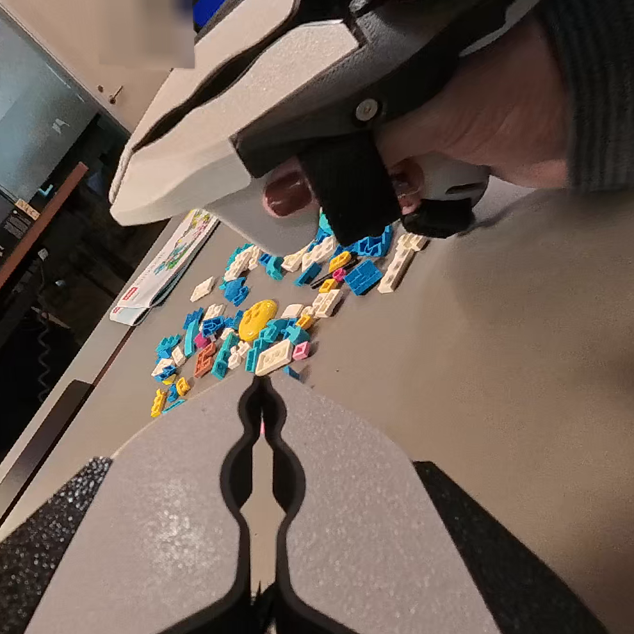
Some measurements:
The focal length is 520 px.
Guess how far the spot at pixel column 387, row 608 is from the lens. Report lengths in inches.
2.5 inches
From where the camera is, is the spot at pixel column 449, row 549 the more distant one compared to the spot at pixel column 491, row 474?
no
The spot at pixel column 500, row 430 is how far from the camera? Report lengths in inches.
6.5 inches
Depth reading at the spot at pixel column 548, row 448? Report lengths in inches.
5.9 inches
Estimate the distance that separates the spot at pixel column 387, row 608 and the spot at pixel column 500, row 430. Report lengths in inches.
4.3 inches
Of the spot at pixel column 91, row 540 and the spot at pixel column 212, row 38, which is a longer way from the camera?
the spot at pixel column 212, row 38
